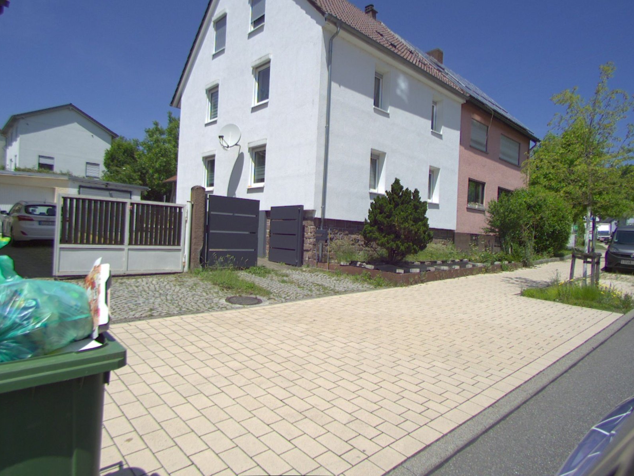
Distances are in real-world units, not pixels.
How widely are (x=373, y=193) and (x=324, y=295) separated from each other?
6384 millimetres

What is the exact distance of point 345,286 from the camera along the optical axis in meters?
9.02

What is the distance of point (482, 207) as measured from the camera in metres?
19.7

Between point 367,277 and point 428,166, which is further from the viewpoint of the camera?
point 428,166

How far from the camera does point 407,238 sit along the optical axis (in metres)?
11.6

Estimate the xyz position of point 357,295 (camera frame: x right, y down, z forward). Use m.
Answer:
(0.79, 1.10, 7.95)

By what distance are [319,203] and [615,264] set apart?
39.7 feet

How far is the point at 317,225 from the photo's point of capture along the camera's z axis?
11.8m

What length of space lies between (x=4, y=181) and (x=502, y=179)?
78.5 feet

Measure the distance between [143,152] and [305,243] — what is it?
24.7 meters

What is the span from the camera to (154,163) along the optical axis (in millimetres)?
29555

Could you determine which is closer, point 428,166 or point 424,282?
point 424,282

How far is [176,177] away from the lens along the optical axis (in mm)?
17932

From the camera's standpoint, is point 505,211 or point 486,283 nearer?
point 486,283

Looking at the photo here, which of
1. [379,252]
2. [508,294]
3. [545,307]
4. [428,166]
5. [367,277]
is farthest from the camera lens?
[428,166]

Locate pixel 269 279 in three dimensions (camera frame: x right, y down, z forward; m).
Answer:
(-1.13, 0.94, 9.22)

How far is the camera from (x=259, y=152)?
14.2m

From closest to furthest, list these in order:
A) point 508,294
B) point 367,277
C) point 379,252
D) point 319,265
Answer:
point 508,294
point 367,277
point 319,265
point 379,252

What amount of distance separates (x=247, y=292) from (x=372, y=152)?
8.02m

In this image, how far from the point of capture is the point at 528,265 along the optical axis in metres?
15.4

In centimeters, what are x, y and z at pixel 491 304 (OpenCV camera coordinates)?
(335, 123, 787)

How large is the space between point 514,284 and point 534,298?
1.85m

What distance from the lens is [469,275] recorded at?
12.0 meters
